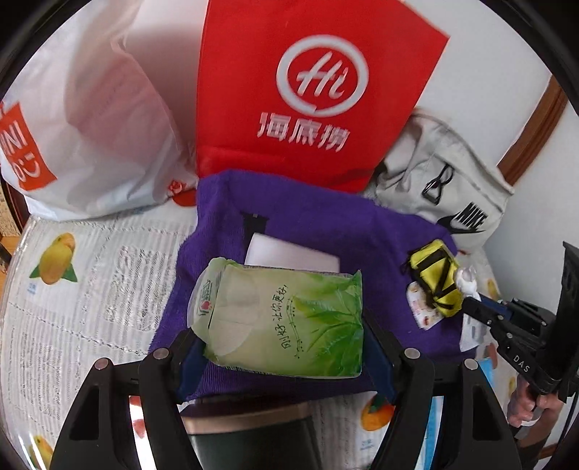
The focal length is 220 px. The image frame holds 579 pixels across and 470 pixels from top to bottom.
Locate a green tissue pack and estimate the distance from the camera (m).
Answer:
(282, 318), 0.093 m

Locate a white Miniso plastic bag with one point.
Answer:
[80, 119]

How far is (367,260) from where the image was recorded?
25.1 centimetres

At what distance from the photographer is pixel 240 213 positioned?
0.219 metres

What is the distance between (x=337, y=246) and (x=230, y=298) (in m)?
0.174

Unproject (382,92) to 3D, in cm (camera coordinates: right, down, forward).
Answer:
(9.7, -15.9, 16.5)

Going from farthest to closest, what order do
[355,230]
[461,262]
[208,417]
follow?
[461,262] > [355,230] > [208,417]

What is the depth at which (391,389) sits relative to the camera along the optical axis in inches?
2.45

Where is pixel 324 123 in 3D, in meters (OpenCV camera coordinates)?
(0.039, -0.130, 0.198)

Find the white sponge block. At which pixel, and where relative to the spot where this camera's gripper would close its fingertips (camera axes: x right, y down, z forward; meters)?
[290, 257], offset (0.004, -0.030, 0.052)

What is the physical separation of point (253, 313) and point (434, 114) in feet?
1.035

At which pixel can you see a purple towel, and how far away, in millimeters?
(326,231), 248 millimeters

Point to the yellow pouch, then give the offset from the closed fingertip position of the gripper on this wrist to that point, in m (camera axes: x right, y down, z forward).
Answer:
(434, 278), offset (0.194, 0.001, 0.111)

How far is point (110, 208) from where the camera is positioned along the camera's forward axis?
172 millimetres

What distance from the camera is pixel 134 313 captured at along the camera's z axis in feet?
0.514

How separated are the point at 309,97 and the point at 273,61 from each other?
0.051m

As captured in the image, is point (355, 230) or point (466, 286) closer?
point (466, 286)

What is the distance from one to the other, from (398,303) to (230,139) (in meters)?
0.262

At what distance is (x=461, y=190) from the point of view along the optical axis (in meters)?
0.247

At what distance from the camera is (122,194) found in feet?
0.561

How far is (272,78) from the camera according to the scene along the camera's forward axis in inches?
6.07

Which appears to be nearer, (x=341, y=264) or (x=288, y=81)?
(x=288, y=81)
